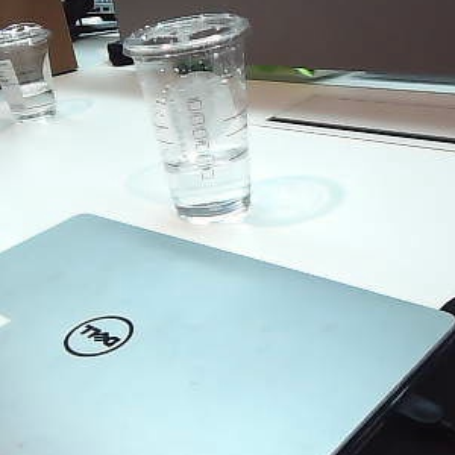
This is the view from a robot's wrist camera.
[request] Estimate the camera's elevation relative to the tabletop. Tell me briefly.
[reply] The camera is 23.2 cm above the tabletop.
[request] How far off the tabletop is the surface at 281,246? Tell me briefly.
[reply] The surface at 281,246 is 0.0 cm above the tabletop.
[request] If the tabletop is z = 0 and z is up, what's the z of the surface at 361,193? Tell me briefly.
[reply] The surface at 361,193 is 0.0 cm above the tabletop.
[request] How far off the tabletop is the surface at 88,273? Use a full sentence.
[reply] Measured up from the tabletop, the surface at 88,273 is at 2.1 cm.
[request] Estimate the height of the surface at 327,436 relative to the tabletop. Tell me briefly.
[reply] The surface at 327,436 is 2.2 cm above the tabletop.
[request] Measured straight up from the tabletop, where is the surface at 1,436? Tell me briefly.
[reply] The surface at 1,436 is 2.1 cm above the tabletop.
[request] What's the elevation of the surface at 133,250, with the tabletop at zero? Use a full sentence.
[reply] Measured up from the tabletop, the surface at 133,250 is at 2.1 cm.
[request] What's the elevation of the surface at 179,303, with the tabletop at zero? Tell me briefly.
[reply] The surface at 179,303 is 2.1 cm above the tabletop.
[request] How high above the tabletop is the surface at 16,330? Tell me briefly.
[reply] The surface at 16,330 is 2.1 cm above the tabletop.
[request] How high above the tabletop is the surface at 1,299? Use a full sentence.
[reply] Relative to the tabletop, the height of the surface at 1,299 is 2.2 cm.
